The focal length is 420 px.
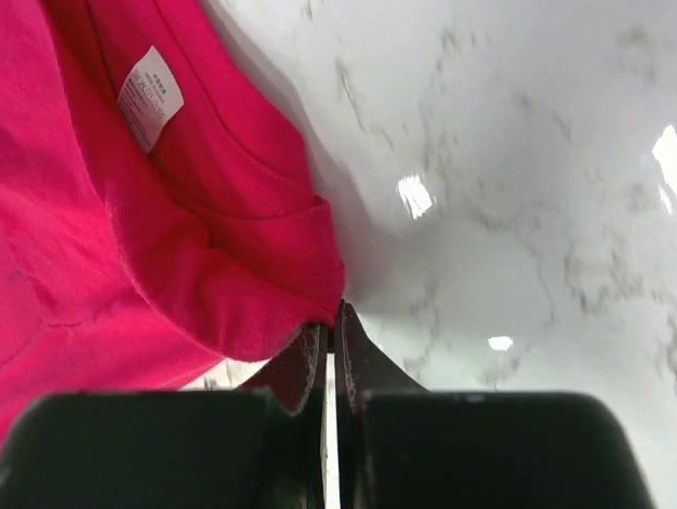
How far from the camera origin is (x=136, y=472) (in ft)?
0.101

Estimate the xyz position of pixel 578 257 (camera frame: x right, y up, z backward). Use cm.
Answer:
(6.3, -0.1, -11.1)

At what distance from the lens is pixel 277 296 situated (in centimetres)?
14.0

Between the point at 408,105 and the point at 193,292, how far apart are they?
3.54 inches

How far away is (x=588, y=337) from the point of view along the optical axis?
11.8cm

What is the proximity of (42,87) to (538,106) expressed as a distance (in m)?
0.182

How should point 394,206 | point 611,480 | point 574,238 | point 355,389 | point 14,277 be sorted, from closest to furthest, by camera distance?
point 611,480 < point 355,389 < point 574,238 < point 394,206 < point 14,277

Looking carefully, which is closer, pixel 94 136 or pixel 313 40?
pixel 313 40

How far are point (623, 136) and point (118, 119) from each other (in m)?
0.158

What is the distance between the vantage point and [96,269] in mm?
193

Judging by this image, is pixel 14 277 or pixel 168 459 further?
pixel 14 277

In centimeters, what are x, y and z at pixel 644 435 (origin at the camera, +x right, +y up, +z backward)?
(8.9, -5.3, -12.1)

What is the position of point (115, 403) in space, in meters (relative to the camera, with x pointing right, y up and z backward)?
(-0.018, -0.012, -0.034)

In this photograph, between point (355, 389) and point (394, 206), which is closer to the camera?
point (355, 389)

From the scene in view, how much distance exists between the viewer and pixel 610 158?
0.099 metres

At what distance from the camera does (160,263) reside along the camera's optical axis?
140mm

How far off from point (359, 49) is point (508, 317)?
8.9 cm

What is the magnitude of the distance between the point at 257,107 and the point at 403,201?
0.183ft

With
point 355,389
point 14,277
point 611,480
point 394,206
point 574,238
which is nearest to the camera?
point 611,480

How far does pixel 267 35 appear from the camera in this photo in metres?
0.129

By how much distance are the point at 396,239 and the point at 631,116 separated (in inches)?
2.69

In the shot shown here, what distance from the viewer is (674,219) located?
0.098 meters

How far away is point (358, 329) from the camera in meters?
0.115
